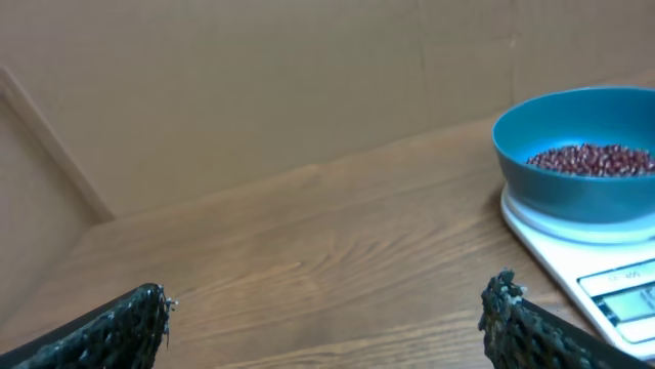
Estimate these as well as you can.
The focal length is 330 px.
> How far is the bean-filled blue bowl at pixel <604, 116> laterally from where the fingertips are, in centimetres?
29.7 centimetres to the right.
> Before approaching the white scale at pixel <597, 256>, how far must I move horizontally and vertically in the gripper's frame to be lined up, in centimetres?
23.0 centimetres to the right, then 10.6 centimetres down.
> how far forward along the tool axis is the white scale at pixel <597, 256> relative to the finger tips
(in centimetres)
15.6 centimetres.
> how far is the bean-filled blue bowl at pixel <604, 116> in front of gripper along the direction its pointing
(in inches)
11.1 inches.
